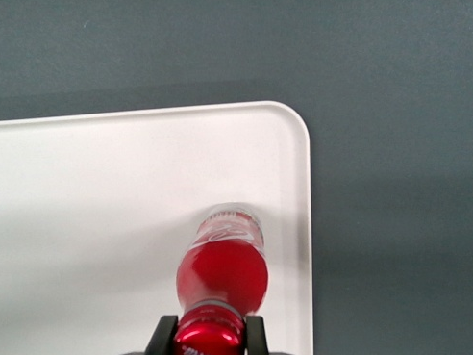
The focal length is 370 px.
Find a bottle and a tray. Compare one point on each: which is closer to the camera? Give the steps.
Bottle: at (222, 273), depth ≈ 18.7 cm
Tray: at (58, 222), depth ≈ 33.1 cm
Comparison: 18.7 < 33.1
Closer: bottle
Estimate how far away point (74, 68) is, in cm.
30.0
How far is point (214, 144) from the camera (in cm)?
31.3
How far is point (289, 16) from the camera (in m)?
0.290
